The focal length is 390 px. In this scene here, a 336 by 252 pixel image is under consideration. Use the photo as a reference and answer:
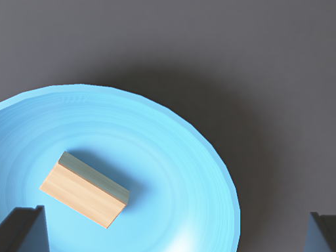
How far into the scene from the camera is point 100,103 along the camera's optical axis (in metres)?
0.187

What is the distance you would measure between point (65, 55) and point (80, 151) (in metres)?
0.051

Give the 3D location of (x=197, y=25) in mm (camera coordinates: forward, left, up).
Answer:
(189, -14, 48)

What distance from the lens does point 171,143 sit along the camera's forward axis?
199mm

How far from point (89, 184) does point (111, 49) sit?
0.226 ft

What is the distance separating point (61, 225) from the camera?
22.8cm

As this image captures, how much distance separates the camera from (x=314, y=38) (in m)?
0.190

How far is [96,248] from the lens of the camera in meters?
0.234

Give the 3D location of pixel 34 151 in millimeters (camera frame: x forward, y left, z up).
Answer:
(209, 70, -14)

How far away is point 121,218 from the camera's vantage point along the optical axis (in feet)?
0.740

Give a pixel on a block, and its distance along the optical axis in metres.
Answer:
[85,190], 0.203 metres

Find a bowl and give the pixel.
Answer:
(126, 147)

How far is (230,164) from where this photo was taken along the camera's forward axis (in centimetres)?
21.6

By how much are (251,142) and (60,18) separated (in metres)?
0.116

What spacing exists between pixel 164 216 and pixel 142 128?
5.8 centimetres

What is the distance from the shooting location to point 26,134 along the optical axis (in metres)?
0.200
